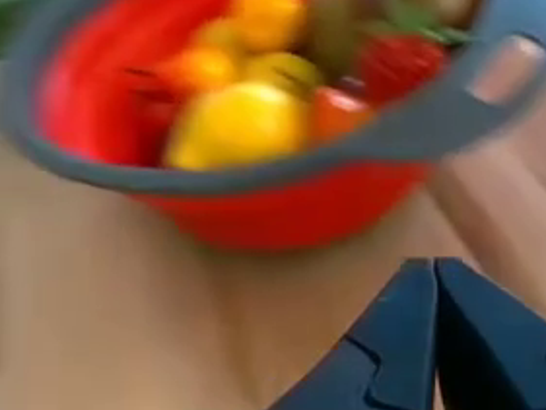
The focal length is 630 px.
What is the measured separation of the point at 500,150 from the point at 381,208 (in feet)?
0.228

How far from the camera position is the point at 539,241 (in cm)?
23.3

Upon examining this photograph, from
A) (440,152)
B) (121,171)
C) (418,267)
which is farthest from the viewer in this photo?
(121,171)

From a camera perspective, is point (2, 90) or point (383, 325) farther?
point (2, 90)

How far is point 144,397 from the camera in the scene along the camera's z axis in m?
0.243

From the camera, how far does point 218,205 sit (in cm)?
20.7

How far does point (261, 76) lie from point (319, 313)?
100mm

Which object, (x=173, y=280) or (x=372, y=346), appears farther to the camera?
(x=173, y=280)

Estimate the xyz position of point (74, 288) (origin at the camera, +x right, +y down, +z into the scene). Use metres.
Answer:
(-0.082, 0.035, 0.290)

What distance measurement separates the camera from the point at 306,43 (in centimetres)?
28.4

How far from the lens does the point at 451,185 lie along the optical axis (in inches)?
10.40

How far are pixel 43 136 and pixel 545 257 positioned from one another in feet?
0.606

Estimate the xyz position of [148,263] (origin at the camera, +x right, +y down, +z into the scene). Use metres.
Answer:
(-0.052, 0.025, 0.286)

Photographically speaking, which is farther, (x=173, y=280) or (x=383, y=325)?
(x=173, y=280)

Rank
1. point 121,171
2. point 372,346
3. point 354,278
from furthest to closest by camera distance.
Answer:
point 354,278 → point 121,171 → point 372,346

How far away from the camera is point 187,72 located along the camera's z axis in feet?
0.909

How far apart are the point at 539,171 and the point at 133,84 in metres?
0.185

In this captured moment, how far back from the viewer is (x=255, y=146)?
8.42 inches

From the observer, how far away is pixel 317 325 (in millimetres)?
240

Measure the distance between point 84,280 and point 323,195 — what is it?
0.132 metres

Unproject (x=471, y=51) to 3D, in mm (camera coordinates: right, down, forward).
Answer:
(62, -48, 188)

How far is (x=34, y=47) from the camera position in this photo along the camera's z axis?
0.906ft

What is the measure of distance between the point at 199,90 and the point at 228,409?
12.7 centimetres
